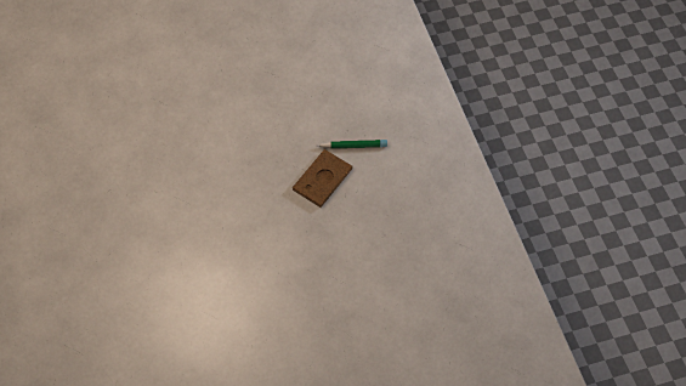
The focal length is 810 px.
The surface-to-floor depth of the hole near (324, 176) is 5 mm.
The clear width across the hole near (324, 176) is 25 mm.
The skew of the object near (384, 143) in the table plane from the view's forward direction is 87 deg.
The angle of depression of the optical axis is 61 deg.
